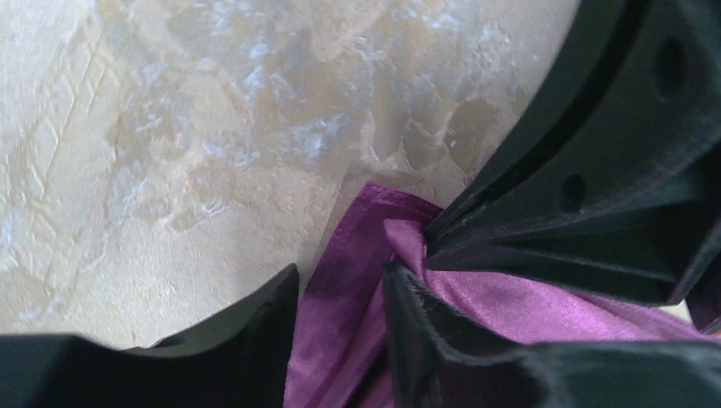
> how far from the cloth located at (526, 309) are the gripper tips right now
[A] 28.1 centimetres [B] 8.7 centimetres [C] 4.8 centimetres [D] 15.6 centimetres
B
